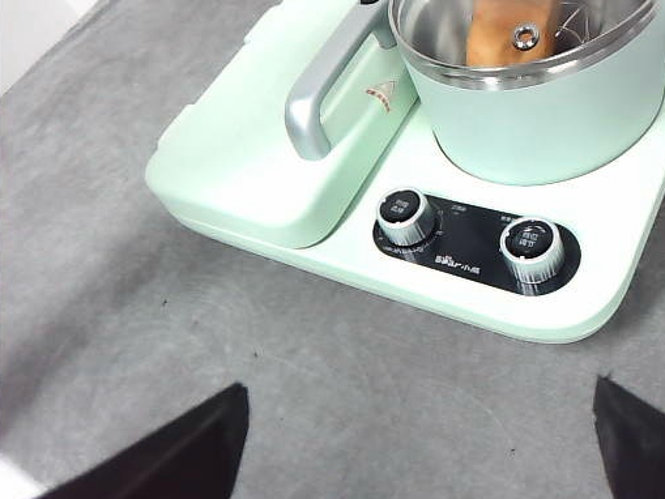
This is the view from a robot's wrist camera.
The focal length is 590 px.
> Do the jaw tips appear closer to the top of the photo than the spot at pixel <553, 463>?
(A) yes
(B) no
A
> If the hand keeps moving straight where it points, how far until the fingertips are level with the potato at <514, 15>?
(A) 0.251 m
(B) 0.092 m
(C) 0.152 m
A
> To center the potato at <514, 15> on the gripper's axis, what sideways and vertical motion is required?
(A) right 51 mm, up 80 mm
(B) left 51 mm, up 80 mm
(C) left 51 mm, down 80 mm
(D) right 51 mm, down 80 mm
A
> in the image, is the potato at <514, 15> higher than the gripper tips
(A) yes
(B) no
A
